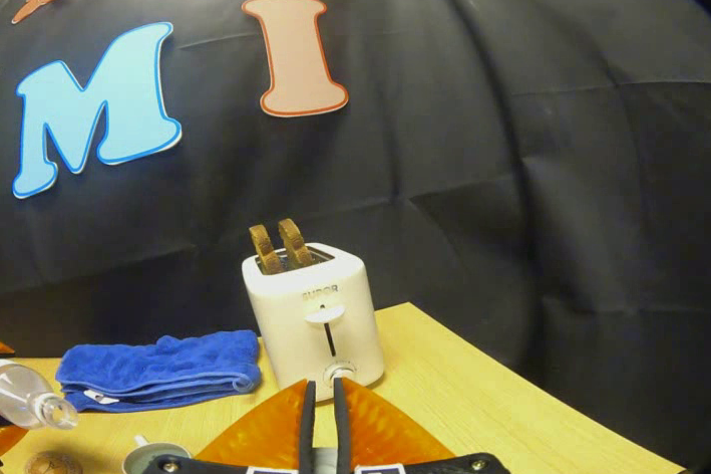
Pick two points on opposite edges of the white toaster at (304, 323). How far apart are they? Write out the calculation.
Physical span ≈ 11.5 cm
Endpoints: (261, 334), (372, 308)
Span in pixels = sqrt((372 - 261)^2 + (334 - 308)^2) = 114 px
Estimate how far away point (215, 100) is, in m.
0.456
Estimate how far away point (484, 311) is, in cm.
52.2
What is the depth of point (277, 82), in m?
0.482
